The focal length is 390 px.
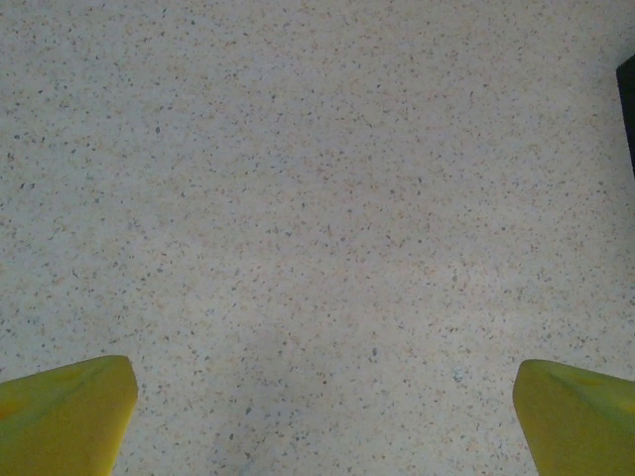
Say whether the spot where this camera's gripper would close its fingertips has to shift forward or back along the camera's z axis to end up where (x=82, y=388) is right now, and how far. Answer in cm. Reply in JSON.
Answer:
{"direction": "back", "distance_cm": 1.8}

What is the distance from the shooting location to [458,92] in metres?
0.345

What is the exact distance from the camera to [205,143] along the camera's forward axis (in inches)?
11.80

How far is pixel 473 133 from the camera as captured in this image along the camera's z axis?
33.6 cm

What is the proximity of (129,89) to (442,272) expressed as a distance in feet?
0.932

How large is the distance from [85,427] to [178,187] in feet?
0.759

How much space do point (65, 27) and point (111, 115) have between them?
0.090m

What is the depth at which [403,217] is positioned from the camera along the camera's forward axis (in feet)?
1.004

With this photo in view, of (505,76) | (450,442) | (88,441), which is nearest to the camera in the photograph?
(88,441)

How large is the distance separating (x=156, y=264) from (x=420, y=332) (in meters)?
0.197

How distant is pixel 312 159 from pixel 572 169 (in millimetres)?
234

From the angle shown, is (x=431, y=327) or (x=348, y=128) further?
(x=348, y=128)

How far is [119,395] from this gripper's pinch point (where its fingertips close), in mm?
47

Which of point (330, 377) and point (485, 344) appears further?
point (485, 344)

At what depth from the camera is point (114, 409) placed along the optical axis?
3.41 inches

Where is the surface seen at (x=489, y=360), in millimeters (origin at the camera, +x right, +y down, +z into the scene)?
(128, 92, 286)

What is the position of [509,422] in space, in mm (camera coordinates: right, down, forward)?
(139, 134, 276)

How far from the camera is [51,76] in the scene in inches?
11.68

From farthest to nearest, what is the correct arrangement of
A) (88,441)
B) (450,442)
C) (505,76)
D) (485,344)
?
(505,76), (485,344), (450,442), (88,441)

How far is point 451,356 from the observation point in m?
0.283

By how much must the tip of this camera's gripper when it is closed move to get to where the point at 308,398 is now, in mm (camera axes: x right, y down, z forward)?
(-8, 75, 169)

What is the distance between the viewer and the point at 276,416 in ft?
0.842

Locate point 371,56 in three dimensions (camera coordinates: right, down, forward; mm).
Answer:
(48, -162, 342)

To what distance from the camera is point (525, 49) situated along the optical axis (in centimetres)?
36.9

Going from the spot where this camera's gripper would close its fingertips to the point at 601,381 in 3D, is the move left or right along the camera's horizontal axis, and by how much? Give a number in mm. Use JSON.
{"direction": "right", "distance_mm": 56}

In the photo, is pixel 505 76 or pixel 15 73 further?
pixel 505 76

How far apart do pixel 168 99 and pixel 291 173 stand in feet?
0.376
